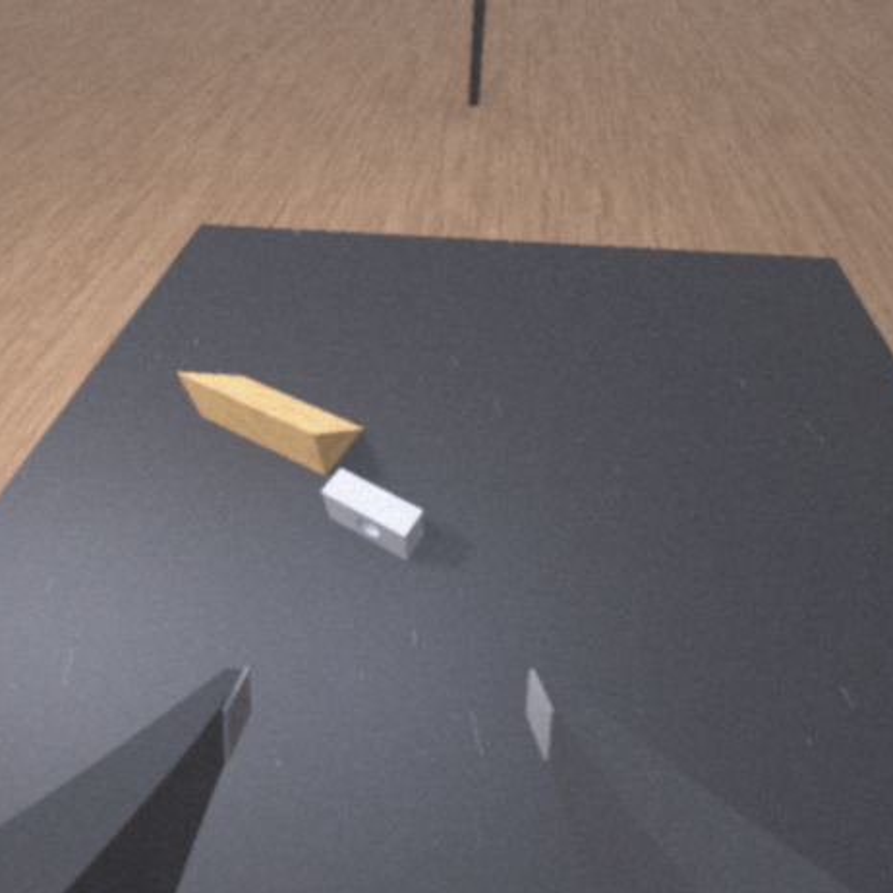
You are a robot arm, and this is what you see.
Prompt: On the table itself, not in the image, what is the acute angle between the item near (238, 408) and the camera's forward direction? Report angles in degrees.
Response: 64 degrees.

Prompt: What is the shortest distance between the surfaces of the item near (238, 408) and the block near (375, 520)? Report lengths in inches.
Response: 1.0 inches.

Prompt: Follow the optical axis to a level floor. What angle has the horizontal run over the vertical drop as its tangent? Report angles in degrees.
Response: 38 degrees.

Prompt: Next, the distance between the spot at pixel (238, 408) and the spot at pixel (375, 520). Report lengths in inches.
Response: 5.4 inches.

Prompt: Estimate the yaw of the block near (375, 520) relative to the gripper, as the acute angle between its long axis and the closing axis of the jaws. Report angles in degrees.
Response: 32 degrees.

